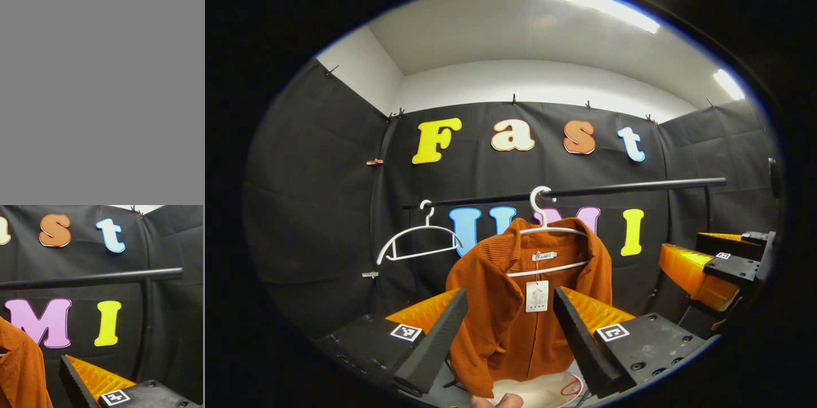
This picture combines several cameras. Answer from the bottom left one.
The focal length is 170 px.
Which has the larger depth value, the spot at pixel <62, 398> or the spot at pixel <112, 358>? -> The spot at pixel <112, 358>, it's more distant.
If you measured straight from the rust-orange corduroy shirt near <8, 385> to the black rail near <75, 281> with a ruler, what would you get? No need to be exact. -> Roughly 0.34 m.
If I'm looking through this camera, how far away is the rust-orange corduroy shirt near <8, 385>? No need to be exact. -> Approximately 0.34 m.
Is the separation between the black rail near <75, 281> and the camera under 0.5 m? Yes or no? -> yes
